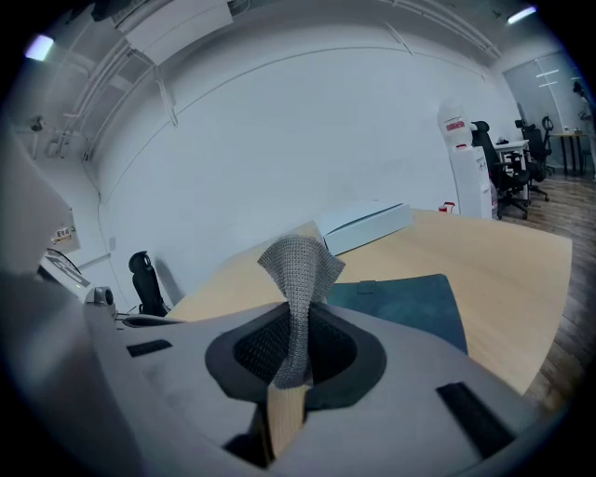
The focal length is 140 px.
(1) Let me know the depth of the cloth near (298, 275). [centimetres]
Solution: about 9.9 centimeters
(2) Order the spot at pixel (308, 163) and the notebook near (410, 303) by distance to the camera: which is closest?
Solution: the notebook near (410, 303)
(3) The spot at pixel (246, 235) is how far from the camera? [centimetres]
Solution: about 103.1 centimeters
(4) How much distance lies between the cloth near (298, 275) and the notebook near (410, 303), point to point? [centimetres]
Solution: about 13.3 centimeters
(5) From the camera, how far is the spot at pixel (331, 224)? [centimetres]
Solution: about 38.2 centimeters
